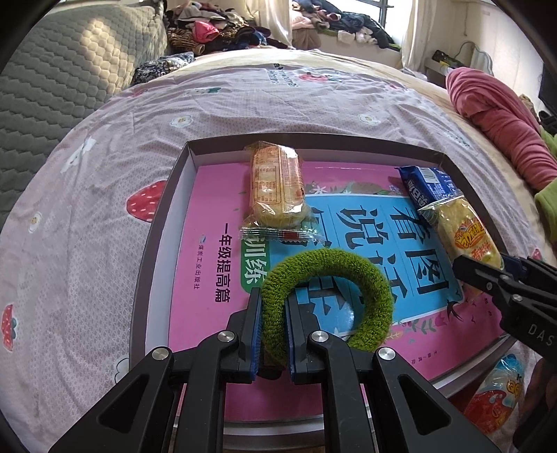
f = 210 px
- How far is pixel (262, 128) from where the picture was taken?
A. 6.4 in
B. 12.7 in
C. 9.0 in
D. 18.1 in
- C.
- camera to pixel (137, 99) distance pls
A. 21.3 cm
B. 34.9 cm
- B.
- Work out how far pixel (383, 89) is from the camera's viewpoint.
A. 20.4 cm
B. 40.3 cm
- B.
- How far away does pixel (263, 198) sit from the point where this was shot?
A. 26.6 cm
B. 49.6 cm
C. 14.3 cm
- C.
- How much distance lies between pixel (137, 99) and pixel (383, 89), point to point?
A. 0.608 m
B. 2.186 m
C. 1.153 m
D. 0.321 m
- A.
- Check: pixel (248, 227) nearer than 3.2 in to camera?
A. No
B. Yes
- A.
